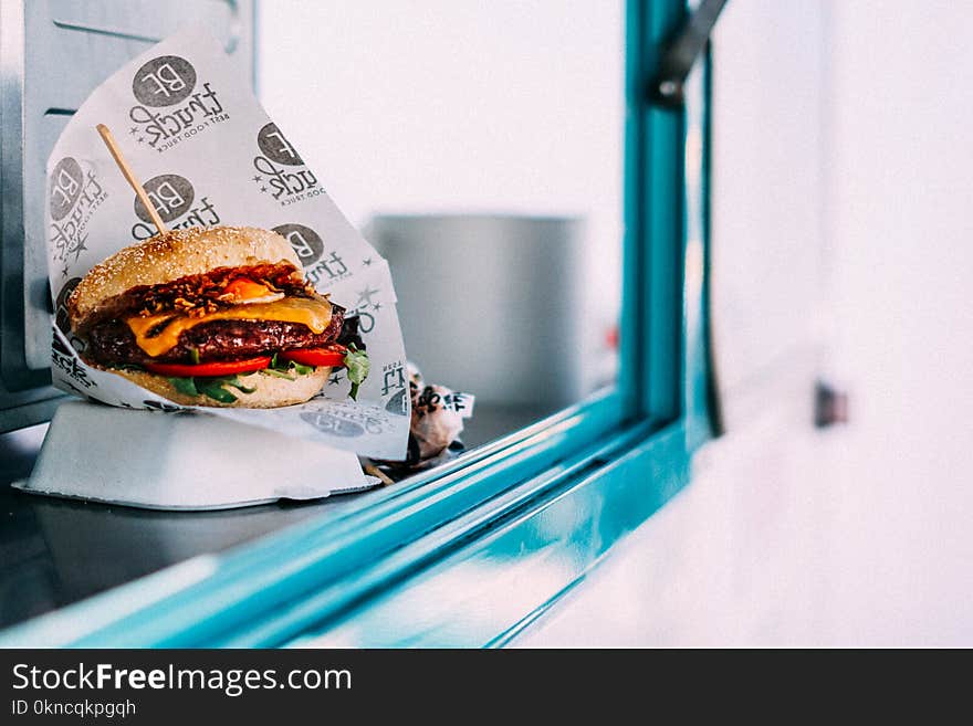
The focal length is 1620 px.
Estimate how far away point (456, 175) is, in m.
1.537
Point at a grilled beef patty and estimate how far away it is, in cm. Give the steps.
Position in the image: (210, 340)
Edge pixels: (84, 351), (341, 332)
Apparent size = sqrt((341 - 84)**2 + (351 - 332)**2) = 258 px
Real size ~ 11.6 cm
Distance from the camera = focal length * real size / apparent size = 1620 * 11.6 / 258 = 72.8 cm
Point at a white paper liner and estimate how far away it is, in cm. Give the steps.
Position in the image: (219, 187)
Edge pixels: (100, 87), (405, 452)
Apparent size = sqrt((405 - 100)**2 + (452 - 87)**2) = 476 px
Real size ~ 23.3 cm
Distance from the camera = focal length * real size / apparent size = 1620 * 23.3 / 476 = 79.3 cm
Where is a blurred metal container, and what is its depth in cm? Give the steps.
Position in the image: (492, 302)
Edge pixels: (382, 216), (583, 379)
Apparent size = sqrt((583 - 382)**2 + (379 - 216)**2) = 259 px
Real size ~ 18.0 cm
Distance from the camera = focal length * real size / apparent size = 1620 * 18.0 / 259 = 112.6 cm
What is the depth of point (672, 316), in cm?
107.4
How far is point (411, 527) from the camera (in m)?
0.702
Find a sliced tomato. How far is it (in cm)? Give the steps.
Position in the image: (209, 368)
Edge pixels: (146, 369), (269, 364)
Apparent size = sqrt((269 - 146)**2 + (369 - 364)**2) = 123 px
Real size ~ 5.5 cm
Distance from the camera = focal length * real size / apparent size = 1620 * 5.5 / 123 = 72.4 cm
